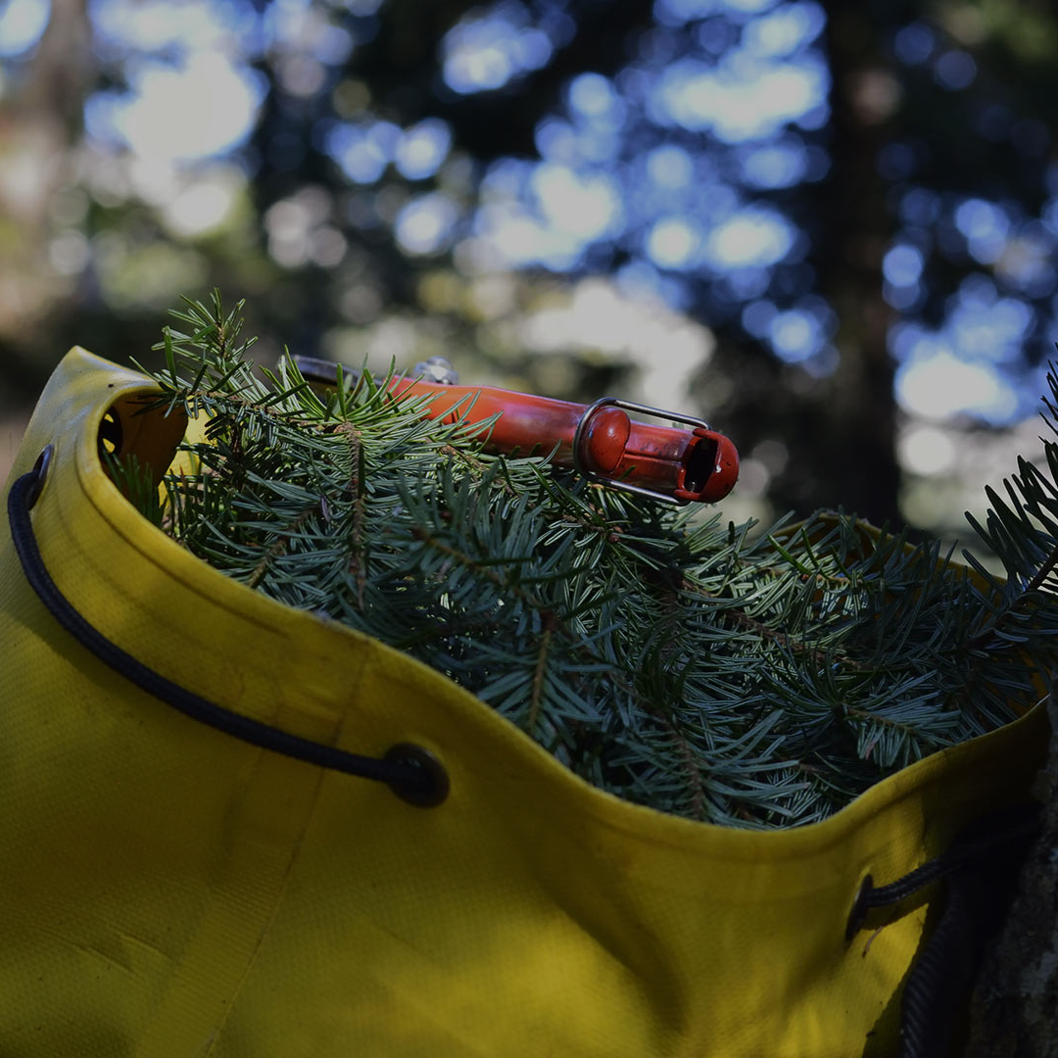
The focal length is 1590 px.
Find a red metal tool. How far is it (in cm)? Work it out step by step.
Location: (579, 435)
Endpoints: (293, 360), (737, 473)
Size in pixels = √((737 - 293)² + (473 - 360)²) = 458 px
Real size ≈ 17.8 cm
Distance = focal length · real size / size in pixels = 1590 · 17.8 / 458 = 61.8 cm
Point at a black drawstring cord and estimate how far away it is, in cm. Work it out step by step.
Location: (385, 769)
Endpoints: (9, 531), (430, 806)
Size in pixels = √((430 - 9)² + (806 - 531)²) = 503 px
Real size ≈ 15.3 cm
Distance = focal length · real size / size in pixels = 1590 · 15.3 / 503 = 48.4 cm
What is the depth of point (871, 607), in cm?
62.0
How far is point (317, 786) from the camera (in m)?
0.485
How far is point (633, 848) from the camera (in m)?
0.461
